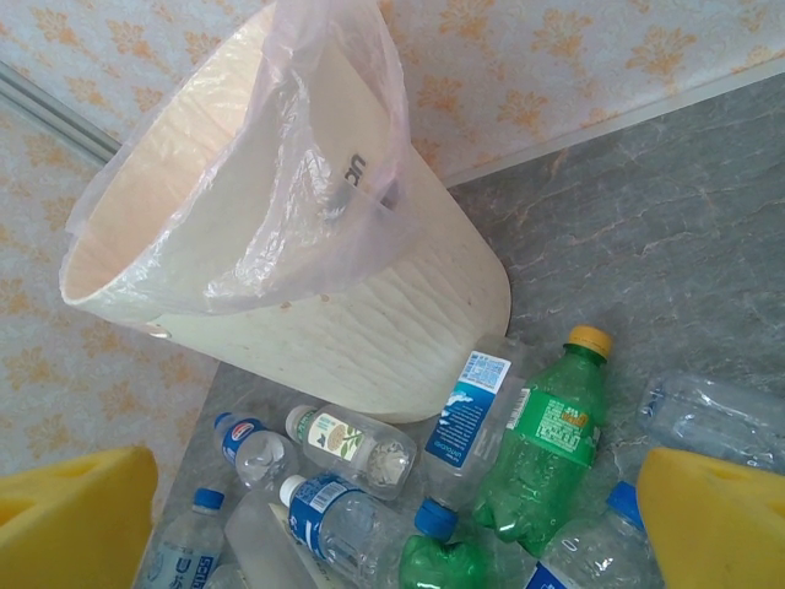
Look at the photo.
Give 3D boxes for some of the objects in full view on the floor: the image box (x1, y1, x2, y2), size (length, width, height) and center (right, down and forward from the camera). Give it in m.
- green plastic bottle: [473, 326, 612, 557]; [0.156, 0.050, 0.061]; [0.121, 0.100, 0.337] m

